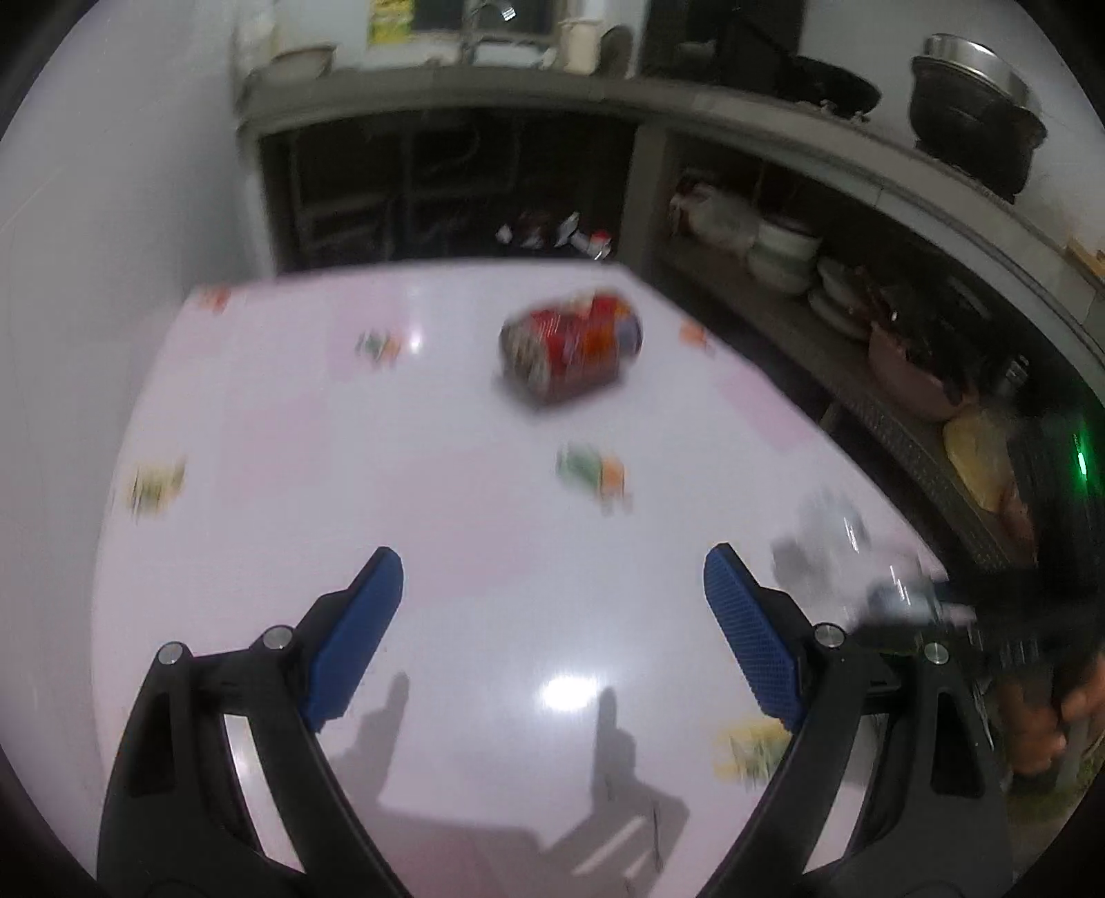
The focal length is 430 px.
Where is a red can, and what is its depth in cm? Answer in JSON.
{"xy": [572, 347], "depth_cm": 26.3}
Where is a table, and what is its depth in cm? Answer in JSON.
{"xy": [275, 429], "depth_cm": 24.9}
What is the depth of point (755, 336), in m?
1.143
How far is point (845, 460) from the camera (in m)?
0.293
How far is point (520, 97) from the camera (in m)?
0.800
